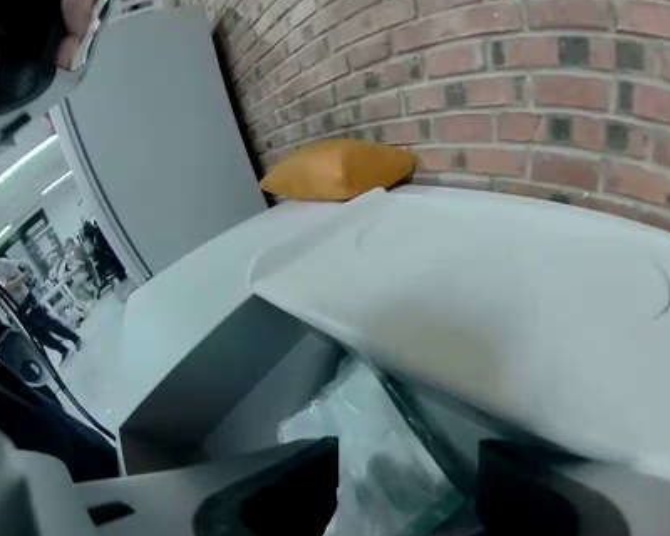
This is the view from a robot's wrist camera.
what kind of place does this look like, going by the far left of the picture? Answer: an indoor room with bright ceiling lights
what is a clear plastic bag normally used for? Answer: it's used to hold or protect things while letting you see what's inside.
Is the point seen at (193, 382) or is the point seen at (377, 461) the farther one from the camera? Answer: The point seen at (193, 382), it's more distant.
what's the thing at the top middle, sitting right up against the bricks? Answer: an orange-yellow cushion
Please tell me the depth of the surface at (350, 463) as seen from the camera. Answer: Estimated at 9.9 centimetres.
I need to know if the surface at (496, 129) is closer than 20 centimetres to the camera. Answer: No.
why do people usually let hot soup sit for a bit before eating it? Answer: so it cools down and doesn't burn their mouth.
